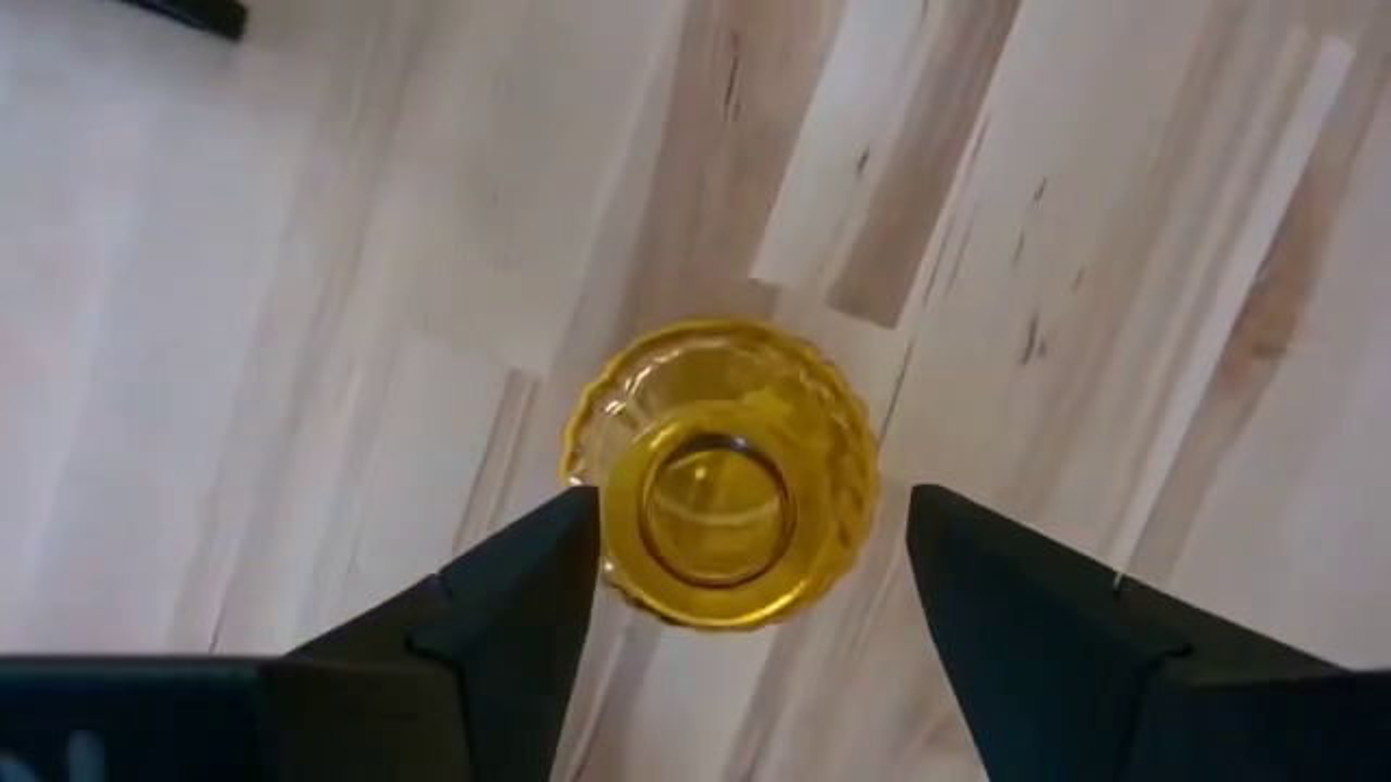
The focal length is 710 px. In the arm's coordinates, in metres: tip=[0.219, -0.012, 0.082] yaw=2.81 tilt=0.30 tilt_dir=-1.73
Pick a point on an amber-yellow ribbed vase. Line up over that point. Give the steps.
Amber-yellow ribbed vase: at (722, 472)
Spot straight below the gripper: (764, 516)
Gap right in the picture ≈ -0.007 m
Gap up in the picture ≈ 0.007 m
Picture right, in the arm's axes = (cos(yaw), sin(yaw)) = (cos(2.81), sin(2.81)) = (-0.946, 0.326)
Picture up, in the arm's axes = (-sin(yaw), cos(yaw)) = (-0.326, -0.946)
Move = gap right * picture right + gap up * picture up = -0.007 * (-0.946, 0.326) + 0.007 * (-0.326, -0.946) = (0.004, -0.009) m
Target = tip + move = (0.219, -0.012) + (0.004, -0.009) = (0.223, -0.021) m
Length of the move = sqrt(0.004^2 + (-0.009)^2) = 0.010 m
Lined up already (within 0.02 m)? 0.010 < 0.02, so yes
